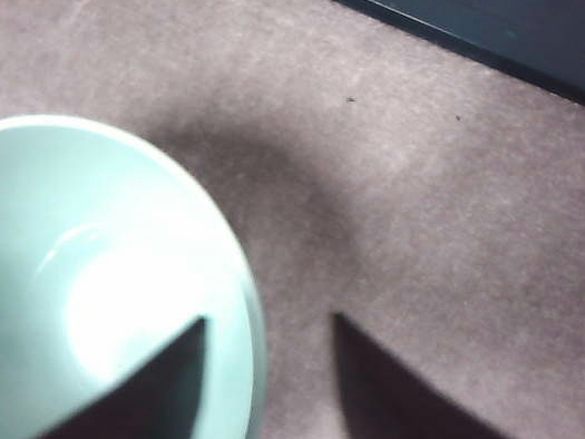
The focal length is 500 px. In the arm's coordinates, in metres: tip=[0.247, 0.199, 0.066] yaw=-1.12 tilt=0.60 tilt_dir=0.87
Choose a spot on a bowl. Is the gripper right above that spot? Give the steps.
Bowl: pixel (36, 312)
Spot straight below the gripper: (271, 330)
Offset right in the picture ≈ -0.092 m
Offset up in the picture ≈ 0.002 m
Picture right, in the arm's axes = (cos(yaw), sin(yaw)) = (cos(-1.12), sin(-1.12)) = (0.436, -0.900)
Picture up, in the arm's axes = (-sin(yaw), cos(yaw)) = (0.900, 0.436)
Move = offset right × picture right + offset up × picture up = -0.092 × (0.436, -0.900) + 0.002 × (0.900, 0.436) = (-0.038, 0.084) m
Goal = tip + move = (0.247, 0.199) + (-0.038, 0.084) = (0.209, 0.283) m
Distance to move = √((-0.038)² + 0.084²) = 0.092 m
Lined up (within 0.02 m)? 0.092 ≥ 0.02, so no
